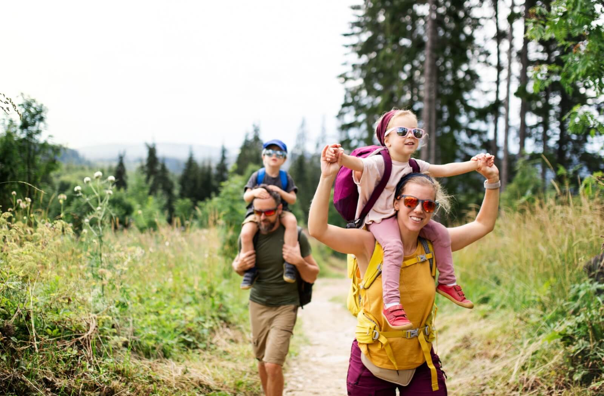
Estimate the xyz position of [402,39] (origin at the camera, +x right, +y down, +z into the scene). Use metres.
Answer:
(4.53, -7.17, 20.05)

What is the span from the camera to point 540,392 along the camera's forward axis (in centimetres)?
370

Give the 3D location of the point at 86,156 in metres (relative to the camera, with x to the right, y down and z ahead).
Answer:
(-4.44, -0.85, 9.16)

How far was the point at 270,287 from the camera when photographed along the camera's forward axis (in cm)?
427

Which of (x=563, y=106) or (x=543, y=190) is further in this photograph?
(x=563, y=106)

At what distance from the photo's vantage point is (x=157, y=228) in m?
7.02

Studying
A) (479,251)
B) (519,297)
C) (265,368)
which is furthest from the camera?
(479,251)

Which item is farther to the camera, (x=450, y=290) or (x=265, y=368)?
(x=265, y=368)

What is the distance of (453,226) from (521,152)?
15.5 ft

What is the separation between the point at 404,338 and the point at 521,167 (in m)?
11.9

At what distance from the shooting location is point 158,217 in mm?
7676

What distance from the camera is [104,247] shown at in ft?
14.8

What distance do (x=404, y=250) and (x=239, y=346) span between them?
3.86 m

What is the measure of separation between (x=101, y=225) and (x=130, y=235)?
0.46 m

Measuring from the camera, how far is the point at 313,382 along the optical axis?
5312 mm

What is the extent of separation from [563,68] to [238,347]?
468 cm

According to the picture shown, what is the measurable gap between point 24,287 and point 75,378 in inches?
29.4

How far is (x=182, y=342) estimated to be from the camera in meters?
5.02

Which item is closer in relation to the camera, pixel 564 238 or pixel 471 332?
pixel 564 238

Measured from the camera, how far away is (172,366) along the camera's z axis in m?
4.14

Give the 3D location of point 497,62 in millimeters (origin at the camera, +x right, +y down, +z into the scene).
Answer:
(9554, -6619, 21766)

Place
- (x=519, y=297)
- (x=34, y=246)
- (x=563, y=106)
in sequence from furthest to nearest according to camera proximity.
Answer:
(x=563, y=106) → (x=519, y=297) → (x=34, y=246)

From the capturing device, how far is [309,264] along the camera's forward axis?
4.34m
